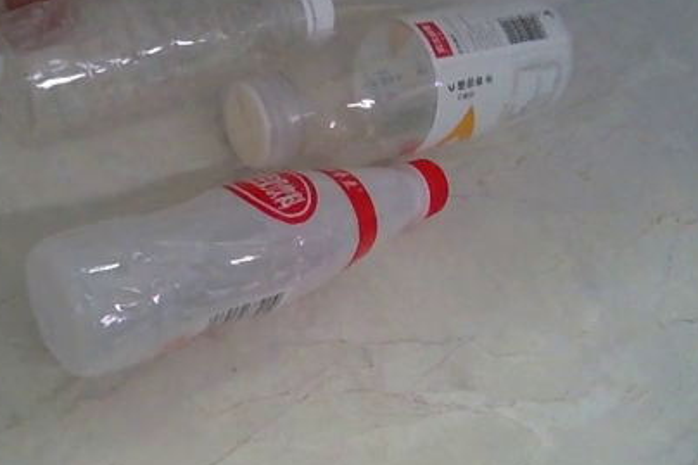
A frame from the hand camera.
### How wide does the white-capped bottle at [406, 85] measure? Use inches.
Somewhere near 2.5 inches.

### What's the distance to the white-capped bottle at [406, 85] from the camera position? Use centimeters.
Around 30.6 centimeters.

